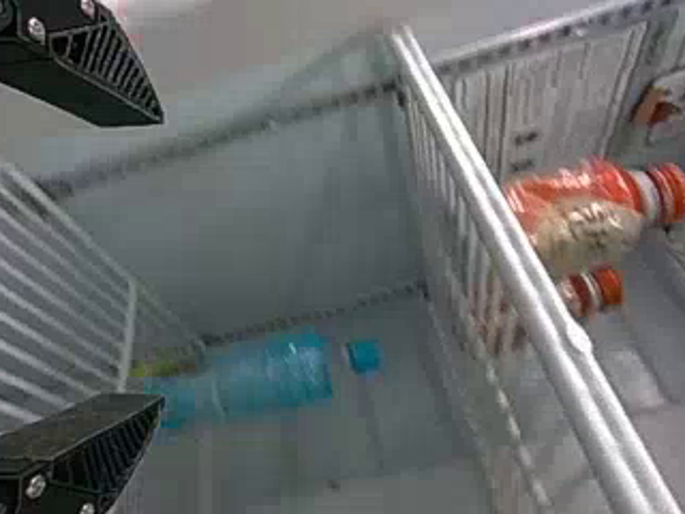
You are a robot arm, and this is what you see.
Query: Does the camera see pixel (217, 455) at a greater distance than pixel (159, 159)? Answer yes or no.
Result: yes
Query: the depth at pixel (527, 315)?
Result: 6.4 inches or so.
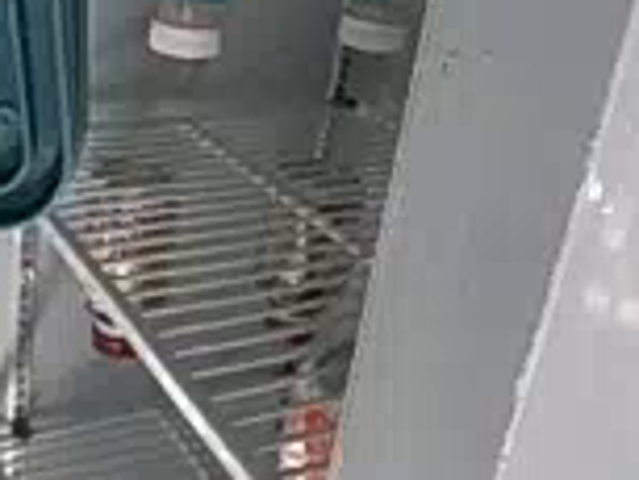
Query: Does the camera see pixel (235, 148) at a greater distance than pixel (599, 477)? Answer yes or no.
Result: yes
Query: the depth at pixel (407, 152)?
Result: 7.6 inches or so.
